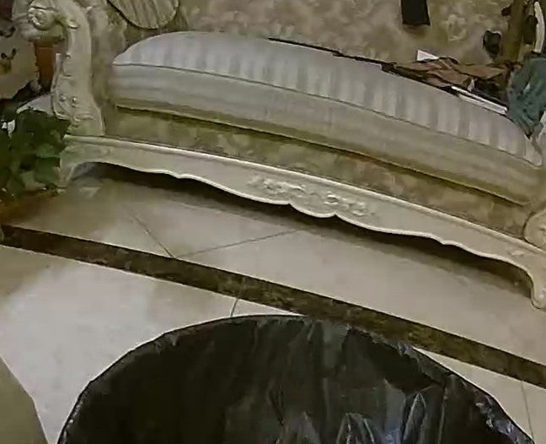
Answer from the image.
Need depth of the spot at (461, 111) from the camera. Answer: 1375 millimeters
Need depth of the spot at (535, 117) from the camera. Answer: 1438 millimeters
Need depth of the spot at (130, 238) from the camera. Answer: 1383 millimeters
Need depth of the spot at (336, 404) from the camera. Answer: 321 millimeters
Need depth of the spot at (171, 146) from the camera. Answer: 1507 millimeters
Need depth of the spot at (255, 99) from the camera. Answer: 1379 millimeters
